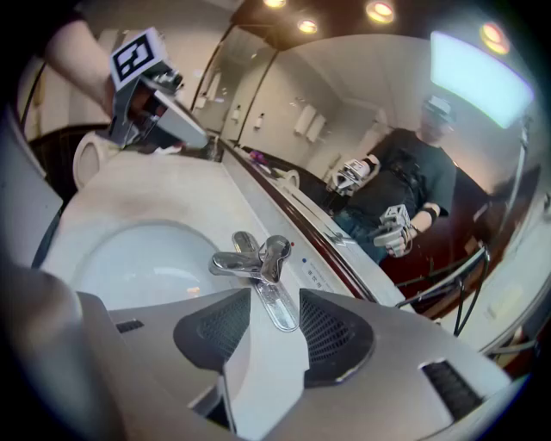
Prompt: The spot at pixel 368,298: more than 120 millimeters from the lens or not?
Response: yes

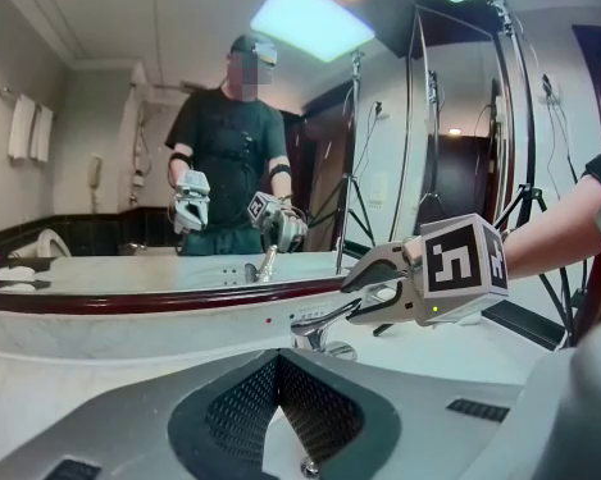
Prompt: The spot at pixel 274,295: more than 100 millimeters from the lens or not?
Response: yes

